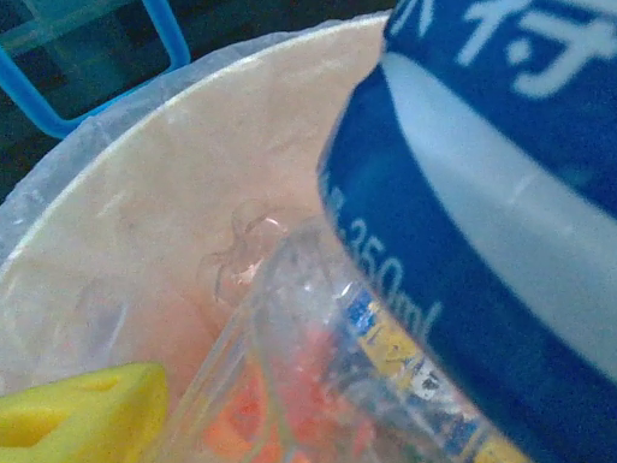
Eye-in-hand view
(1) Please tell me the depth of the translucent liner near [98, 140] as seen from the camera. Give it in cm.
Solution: About 14.7 cm.
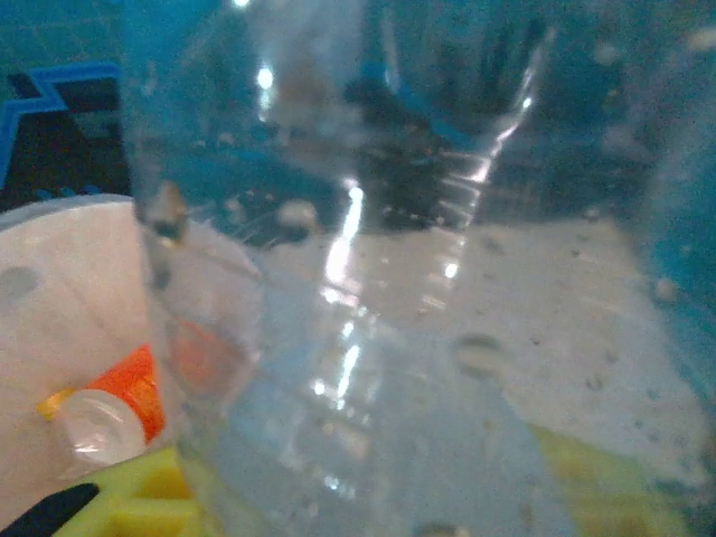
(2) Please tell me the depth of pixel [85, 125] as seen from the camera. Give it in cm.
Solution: About 53.0 cm.
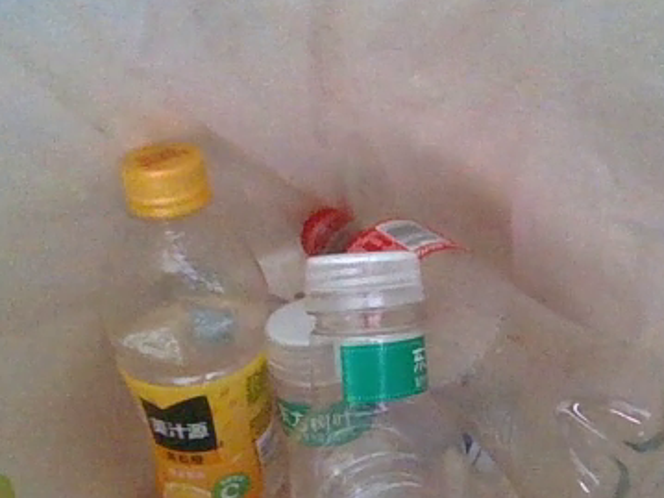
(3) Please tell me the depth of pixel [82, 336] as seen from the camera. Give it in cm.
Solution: About 27.9 cm.
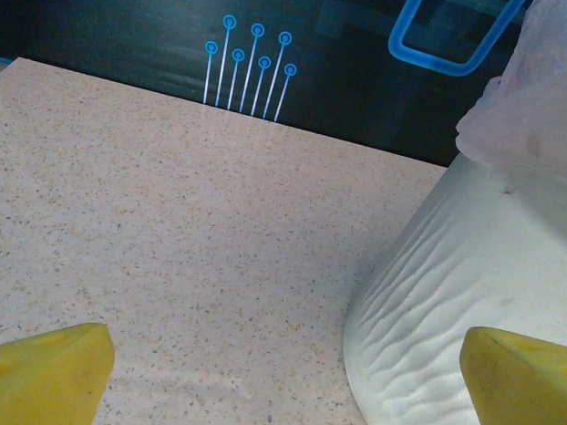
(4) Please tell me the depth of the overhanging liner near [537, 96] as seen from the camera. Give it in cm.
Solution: About 14.1 cm.
